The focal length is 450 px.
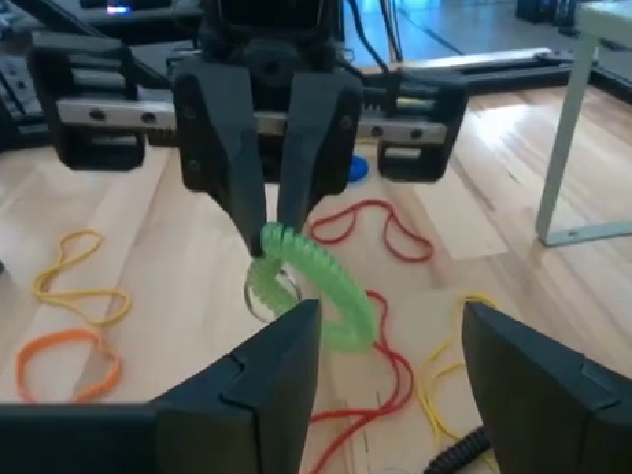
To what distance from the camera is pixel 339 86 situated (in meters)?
0.18

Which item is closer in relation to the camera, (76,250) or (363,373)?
(363,373)

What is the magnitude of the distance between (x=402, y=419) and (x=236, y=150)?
0.15 m

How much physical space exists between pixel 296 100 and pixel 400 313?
144mm

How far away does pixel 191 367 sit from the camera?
25.2 cm

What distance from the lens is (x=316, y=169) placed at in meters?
0.18

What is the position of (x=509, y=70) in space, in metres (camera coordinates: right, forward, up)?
(0.259, 0.570, 0.223)

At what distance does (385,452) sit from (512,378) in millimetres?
142

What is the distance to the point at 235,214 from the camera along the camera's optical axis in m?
0.16

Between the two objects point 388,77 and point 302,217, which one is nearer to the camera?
point 302,217

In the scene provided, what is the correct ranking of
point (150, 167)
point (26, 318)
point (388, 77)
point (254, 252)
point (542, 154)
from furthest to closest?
point (150, 167), point (542, 154), point (26, 318), point (388, 77), point (254, 252)

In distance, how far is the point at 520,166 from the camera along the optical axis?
1.292 feet

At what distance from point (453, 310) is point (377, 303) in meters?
0.05

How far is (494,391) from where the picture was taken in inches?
3.31

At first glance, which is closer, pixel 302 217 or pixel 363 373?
pixel 302 217

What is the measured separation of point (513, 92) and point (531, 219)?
0.30 meters

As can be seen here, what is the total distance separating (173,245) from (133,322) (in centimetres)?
7.9

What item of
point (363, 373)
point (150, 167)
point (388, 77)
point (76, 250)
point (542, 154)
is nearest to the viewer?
point (388, 77)

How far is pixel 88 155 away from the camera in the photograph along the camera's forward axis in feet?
0.70

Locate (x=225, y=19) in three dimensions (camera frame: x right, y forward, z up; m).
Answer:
(-0.039, 0.197, 0.094)

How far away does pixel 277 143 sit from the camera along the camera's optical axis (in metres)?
0.19

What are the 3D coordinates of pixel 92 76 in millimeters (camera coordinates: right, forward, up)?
(-92, 193, 67)

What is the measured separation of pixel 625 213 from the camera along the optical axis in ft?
1.05
